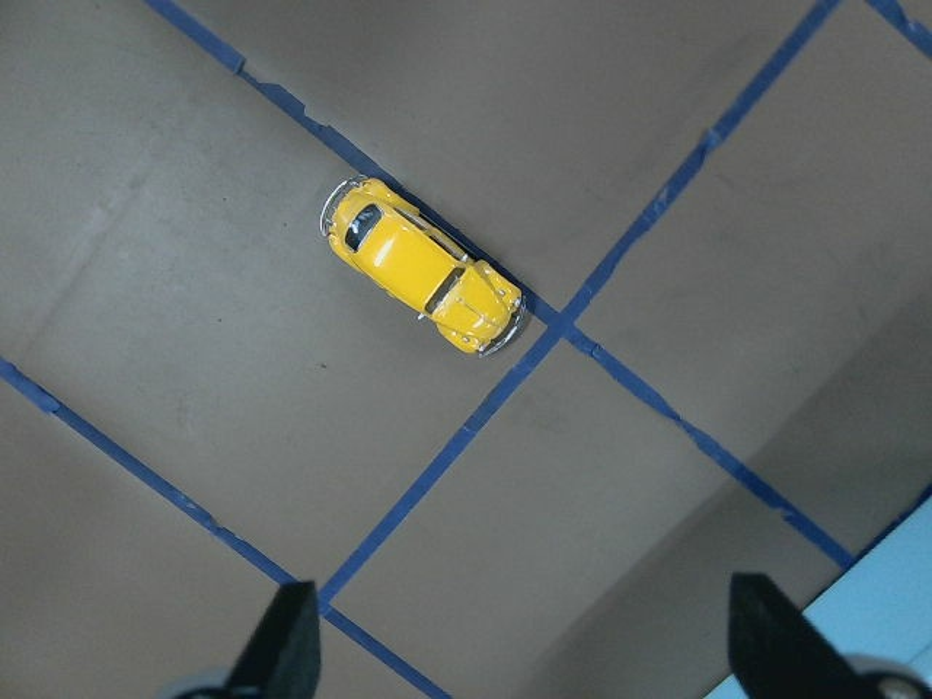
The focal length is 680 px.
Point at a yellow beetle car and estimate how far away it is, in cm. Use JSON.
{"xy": [376, 232], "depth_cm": 35.3}
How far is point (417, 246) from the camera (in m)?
0.352
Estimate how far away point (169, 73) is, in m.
0.380
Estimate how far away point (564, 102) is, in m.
0.371
